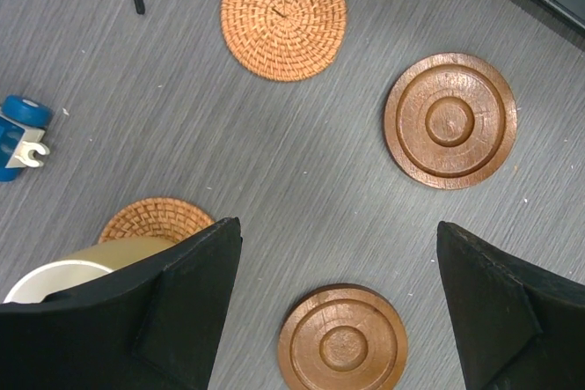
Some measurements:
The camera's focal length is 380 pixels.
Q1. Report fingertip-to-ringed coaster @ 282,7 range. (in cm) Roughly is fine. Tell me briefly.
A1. Estimated at 22 centimetres.

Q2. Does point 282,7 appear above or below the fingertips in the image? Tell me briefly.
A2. In the image, point 282,7 is above the fingertips.

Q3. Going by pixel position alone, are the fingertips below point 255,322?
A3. No.

